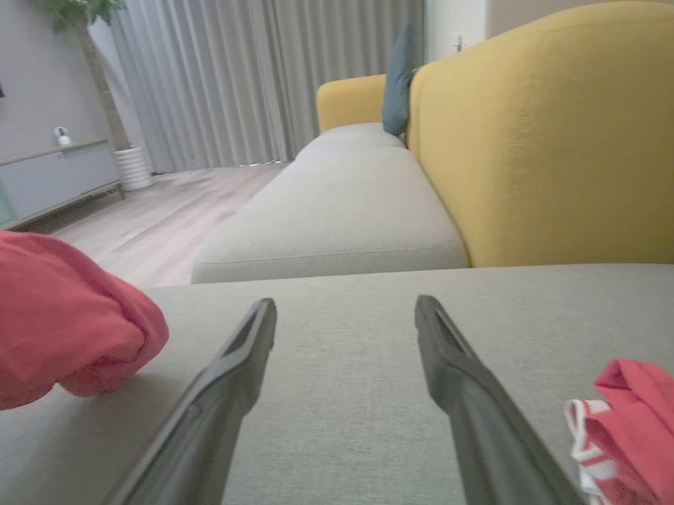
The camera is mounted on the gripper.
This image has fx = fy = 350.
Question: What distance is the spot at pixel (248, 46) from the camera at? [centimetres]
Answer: around 347.3 cm

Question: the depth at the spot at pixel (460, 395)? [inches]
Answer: around 3.0 in

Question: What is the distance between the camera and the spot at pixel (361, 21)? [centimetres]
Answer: around 331.7 cm

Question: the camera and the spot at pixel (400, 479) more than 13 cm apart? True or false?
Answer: true

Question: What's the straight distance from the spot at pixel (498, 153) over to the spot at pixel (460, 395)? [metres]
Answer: around 0.543 m

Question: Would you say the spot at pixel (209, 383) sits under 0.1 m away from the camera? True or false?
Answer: true

